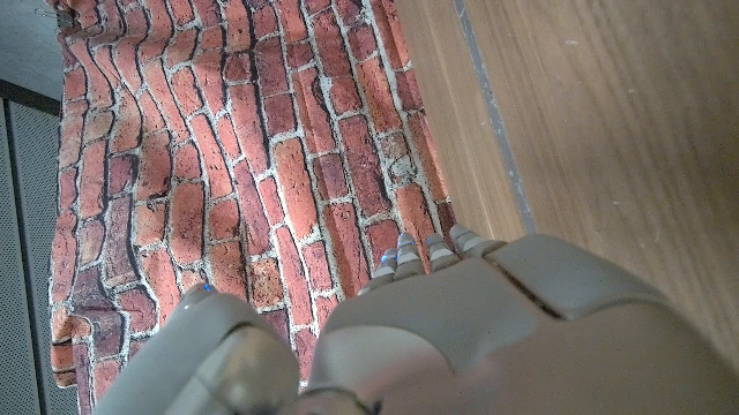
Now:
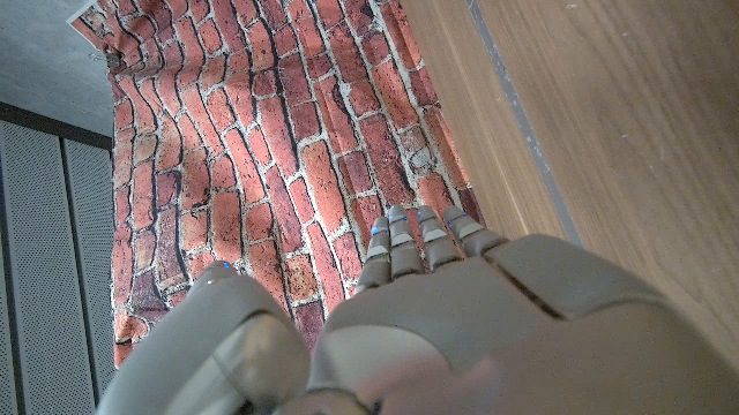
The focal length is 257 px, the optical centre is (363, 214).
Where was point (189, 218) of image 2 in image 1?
[145, 210]
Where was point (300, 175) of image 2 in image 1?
[271, 174]
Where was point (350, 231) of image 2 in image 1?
[321, 239]
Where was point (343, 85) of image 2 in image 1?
[324, 79]
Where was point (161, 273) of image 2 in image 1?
[108, 270]
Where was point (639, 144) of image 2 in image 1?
[631, 217]
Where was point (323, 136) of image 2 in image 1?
[299, 133]
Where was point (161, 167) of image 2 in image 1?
[115, 149]
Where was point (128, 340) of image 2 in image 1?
[68, 341]
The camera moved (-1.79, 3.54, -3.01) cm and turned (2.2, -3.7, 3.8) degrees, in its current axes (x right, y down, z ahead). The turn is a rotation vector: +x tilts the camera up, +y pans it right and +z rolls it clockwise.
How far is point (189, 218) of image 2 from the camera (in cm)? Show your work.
Same point in image 1: (145, 210)
Lens distortion: small
Without the rotation = (145, 210) rotated by (-2.2, 3.7, -3.8) degrees = (172, 233)
Disparity in x = 172 - 189 = -17 px
Pixels from centre = 172 - 363 = -191 px
Depth = (focal length * move right - pixels from centre * move ahead) / disparity = (257 * (-1.79) - (-191) * (-3.01)) / (-17) = (-460.03 - 574.91) / (-17) = -1034.94 / (-17) = 60.9 cm
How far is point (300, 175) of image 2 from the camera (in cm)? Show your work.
Same point in image 1: (271, 174)
Lens distortion: small
Without the rotation = (271, 174) rotated by (-2.2, 3.7, -3.8) degrees = (288, 190)
Disparity in y = 190 - 175 = 15 px
Pixels from centre = 190 - 214 = -24 px
Depth = (focal length * move down - pixels from centre * move ahead) / disparity = (257 * 3.54 - (-24) * (-3.01)) / 15 = (909.78 - 72.24) / 15 = 837.54 / 15 = 55.8 cm
